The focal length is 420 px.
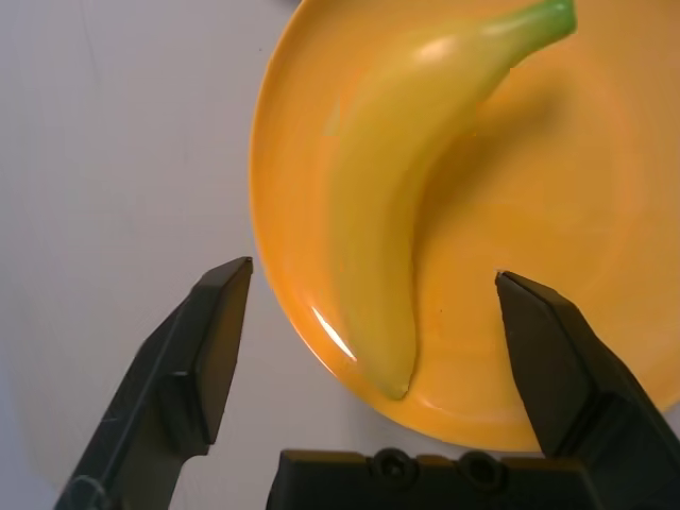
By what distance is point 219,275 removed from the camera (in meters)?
0.107

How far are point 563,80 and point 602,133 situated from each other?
0.021m

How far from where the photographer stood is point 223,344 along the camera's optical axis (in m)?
0.097

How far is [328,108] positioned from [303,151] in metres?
0.023

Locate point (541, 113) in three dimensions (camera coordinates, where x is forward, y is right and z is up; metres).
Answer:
(0.140, 0.068, 0.049)

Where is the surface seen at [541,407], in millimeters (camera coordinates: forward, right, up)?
(95, 46, -34)

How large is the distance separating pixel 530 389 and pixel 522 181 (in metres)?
0.079

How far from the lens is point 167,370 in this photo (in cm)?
7.7

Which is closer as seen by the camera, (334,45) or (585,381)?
(585,381)

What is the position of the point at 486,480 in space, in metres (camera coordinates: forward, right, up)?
(0.060, 0.021, -0.032)

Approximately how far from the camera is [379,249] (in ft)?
0.534

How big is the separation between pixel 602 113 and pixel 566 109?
0.011 metres

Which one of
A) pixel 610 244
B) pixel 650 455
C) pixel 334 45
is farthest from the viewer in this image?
pixel 334 45

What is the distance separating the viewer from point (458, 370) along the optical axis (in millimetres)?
179

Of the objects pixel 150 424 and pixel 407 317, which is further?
pixel 407 317

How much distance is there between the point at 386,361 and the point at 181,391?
11.6cm

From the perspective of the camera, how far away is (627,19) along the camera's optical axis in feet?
0.400

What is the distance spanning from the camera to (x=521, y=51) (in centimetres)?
12.4

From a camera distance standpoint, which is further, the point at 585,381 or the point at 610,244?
the point at 610,244

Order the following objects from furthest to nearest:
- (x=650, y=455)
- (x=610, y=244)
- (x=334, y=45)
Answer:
1. (x=334, y=45)
2. (x=610, y=244)
3. (x=650, y=455)

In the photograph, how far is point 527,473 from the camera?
59 mm

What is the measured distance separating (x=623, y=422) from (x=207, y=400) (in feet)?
0.257

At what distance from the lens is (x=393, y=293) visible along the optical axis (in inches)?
6.75
